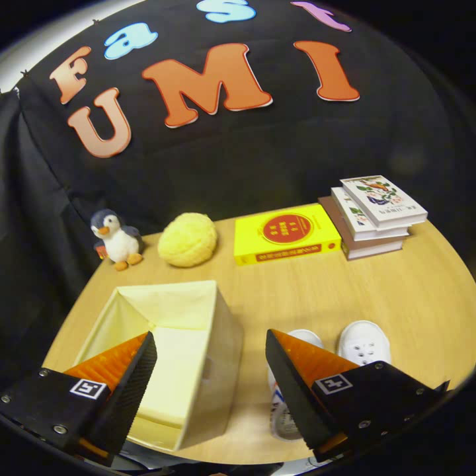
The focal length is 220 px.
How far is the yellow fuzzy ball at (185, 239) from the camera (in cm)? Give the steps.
Actual size ≈ 15.4 cm
Endpoints: (160, 234), (217, 246)
Apparent size = √((217 - 160)² + (246 - 234)²) = 58 px
Depth = focal length × actual size / apparent size = 220 × 15.4 / 58 = 58.4 cm
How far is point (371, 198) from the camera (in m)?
0.444
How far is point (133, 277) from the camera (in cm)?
65.5
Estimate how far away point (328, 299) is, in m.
0.368
